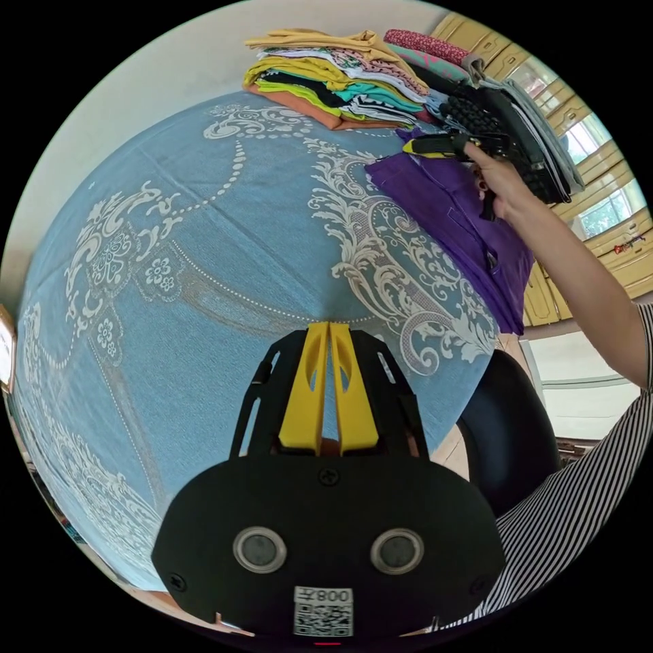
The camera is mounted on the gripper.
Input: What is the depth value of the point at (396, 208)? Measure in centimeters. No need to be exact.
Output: The depth is 26 centimeters.
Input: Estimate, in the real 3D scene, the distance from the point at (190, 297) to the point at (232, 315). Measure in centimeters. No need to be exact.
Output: About 6 centimeters, straight-line.
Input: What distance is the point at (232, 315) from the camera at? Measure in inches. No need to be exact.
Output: Around 8 inches.
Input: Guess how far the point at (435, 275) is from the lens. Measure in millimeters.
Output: Somewhere near 253 millimeters.
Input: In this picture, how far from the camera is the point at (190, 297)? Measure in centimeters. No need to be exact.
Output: The point at (190, 297) sits about 18 centimeters away.
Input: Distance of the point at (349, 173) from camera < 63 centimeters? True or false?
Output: true
